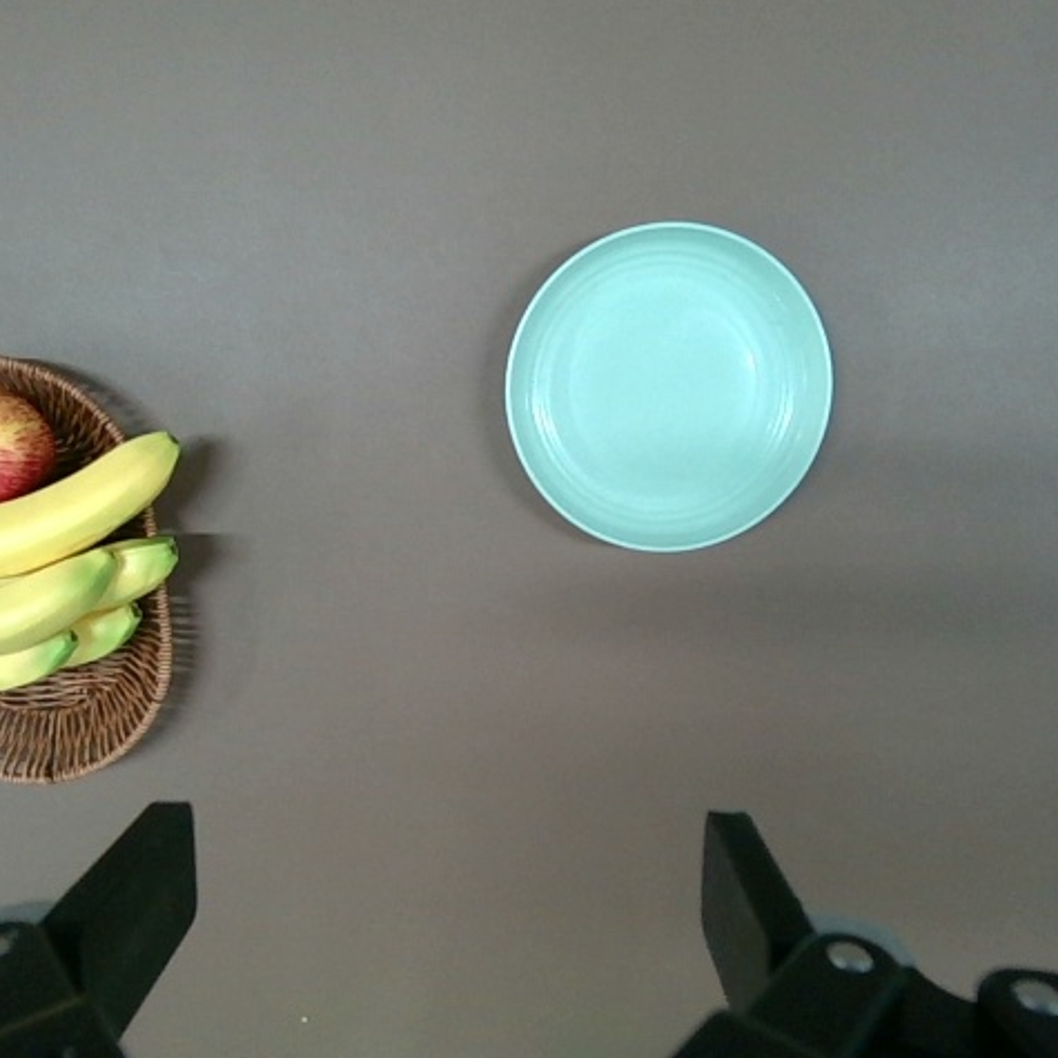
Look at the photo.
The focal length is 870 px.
Operator: If one sentence says the brown wicker basket at (65, 725) is not left of centre and another says the brown wicker basket at (65, 725) is not right of centre, which sentence is wrong, the second or the first?
1: the second
2: the first
Robot: 2: the first
Operator: With pixel x increasing to the right, is the brown wicker basket at (65, 725)'s x-coordinate minus the image centre's x positive or negative?
1: positive
2: negative
Robot: 2: negative
